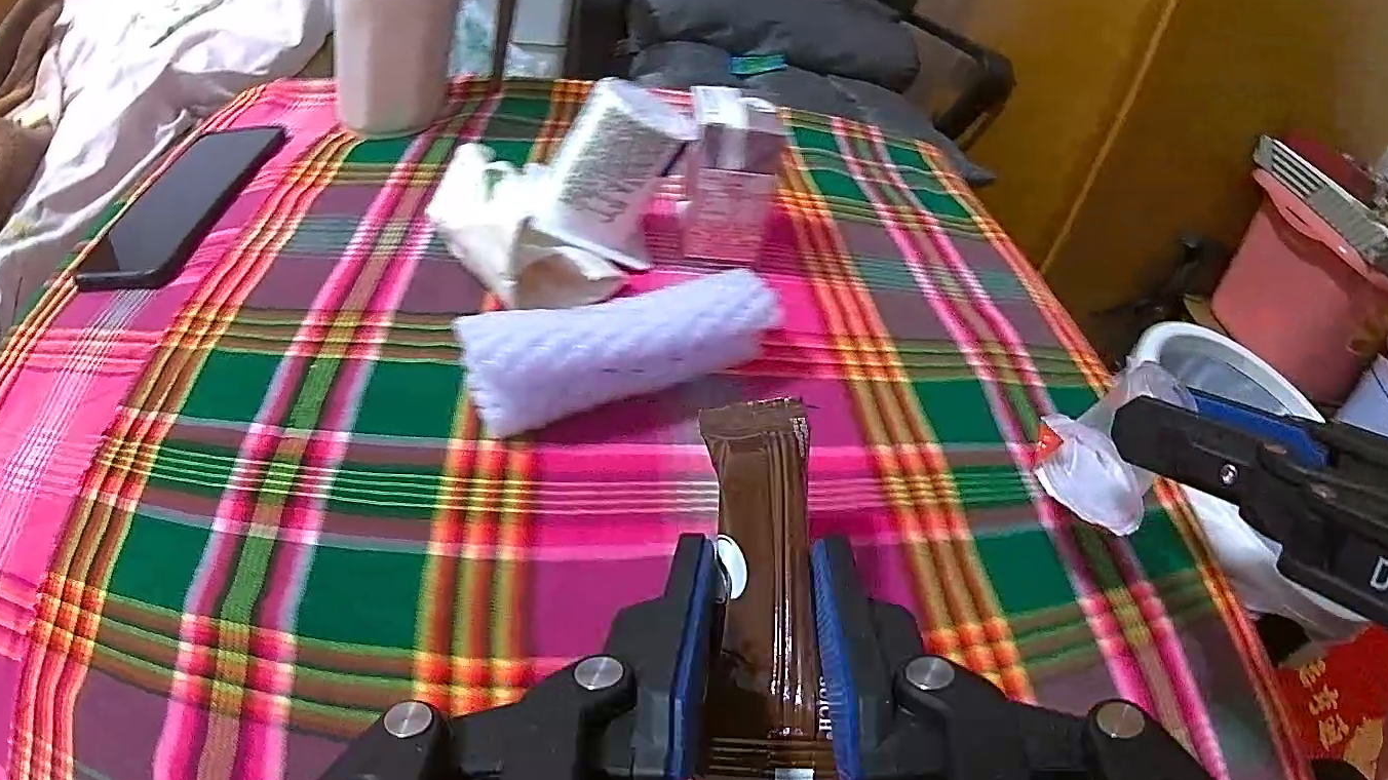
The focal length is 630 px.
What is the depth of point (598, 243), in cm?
25.8
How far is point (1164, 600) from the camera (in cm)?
20.0
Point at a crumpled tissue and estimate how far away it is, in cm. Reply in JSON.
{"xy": [507, 230], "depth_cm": 19.8}
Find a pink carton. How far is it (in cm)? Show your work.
Position in the image: (728, 181)
Endpoints: (683, 170), (776, 184)
Size in the image = sqrt((776 - 683)**2 + (184 - 170)**2) = 94 px
Physical size ~ 3.9 cm
Depth = focal length * physical size / size in the image = 630 * 3.9 / 94 = 26.1 cm
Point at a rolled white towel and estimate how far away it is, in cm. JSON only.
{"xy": [620, 347], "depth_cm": 18.9}
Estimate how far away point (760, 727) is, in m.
0.093
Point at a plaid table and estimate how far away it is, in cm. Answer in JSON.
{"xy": [292, 490], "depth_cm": 15.0}
